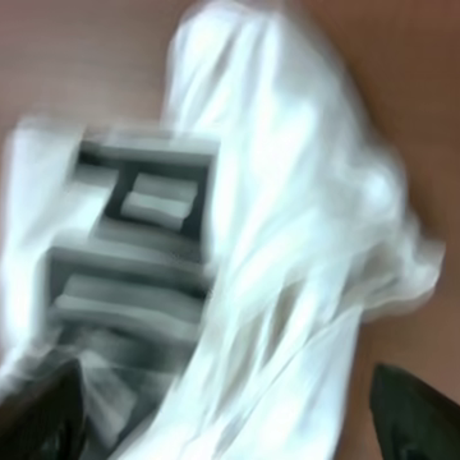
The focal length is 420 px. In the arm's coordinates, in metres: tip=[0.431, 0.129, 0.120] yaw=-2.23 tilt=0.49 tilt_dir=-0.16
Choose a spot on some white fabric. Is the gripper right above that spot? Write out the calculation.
White fabric: pixel (325, 262)
Spot straight below the gripper: (287, 311)
Error right in the image ≈ 0.015 m
Error up in the image ≈ 0.021 m
Image right, in the arm's axes = (cos(yaw), sin(yaw)) = (cos(-2.23), sin(-2.23)) = (-0.612, -0.790)
Image up, in the arm's axes = (-sin(yaw), cos(yaw)) = (0.790, -0.612)
Move = error right × image right + error up × image up = 0.015 × (-0.612, -0.790) + 0.021 × (0.790, -0.612) = (0.007, -0.025) m
New position = tip + move = (0.431, 0.129) + (0.007, -0.025) = (0.438, 0.104) m
Distance to move = √(0.007² + (-0.025)²) = 0.026 m
Lined up (within 0.02 m)? 0.026 ≥ 0.02, so no
